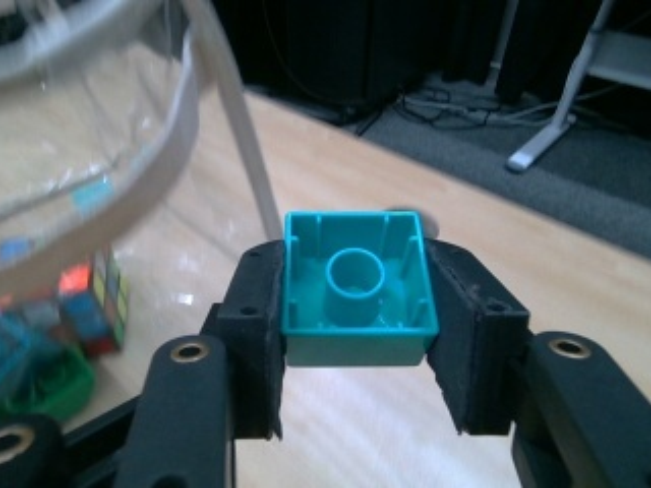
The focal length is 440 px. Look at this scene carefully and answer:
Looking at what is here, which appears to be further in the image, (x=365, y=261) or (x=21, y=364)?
(x=21, y=364)

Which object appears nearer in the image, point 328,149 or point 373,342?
point 373,342

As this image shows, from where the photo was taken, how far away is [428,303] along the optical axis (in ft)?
0.284

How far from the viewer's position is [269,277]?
0.273 feet

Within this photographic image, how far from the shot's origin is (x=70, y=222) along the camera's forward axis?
0.395ft

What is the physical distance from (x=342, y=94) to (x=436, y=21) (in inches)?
21.71

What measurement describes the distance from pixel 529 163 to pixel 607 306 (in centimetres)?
136.3

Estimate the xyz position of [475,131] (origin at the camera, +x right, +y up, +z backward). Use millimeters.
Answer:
(579, 438, -1725)

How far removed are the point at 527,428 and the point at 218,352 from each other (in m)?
0.049

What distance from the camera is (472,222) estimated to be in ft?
1.195

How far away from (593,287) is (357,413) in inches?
7.75

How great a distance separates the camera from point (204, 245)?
33.8 cm

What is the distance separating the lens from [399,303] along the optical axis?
0.096 metres

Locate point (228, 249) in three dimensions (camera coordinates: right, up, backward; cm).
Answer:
(-7.3, -0.4, -33.5)

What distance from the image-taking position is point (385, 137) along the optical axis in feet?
5.524

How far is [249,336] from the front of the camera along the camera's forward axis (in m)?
0.070

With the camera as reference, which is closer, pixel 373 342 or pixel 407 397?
pixel 373 342
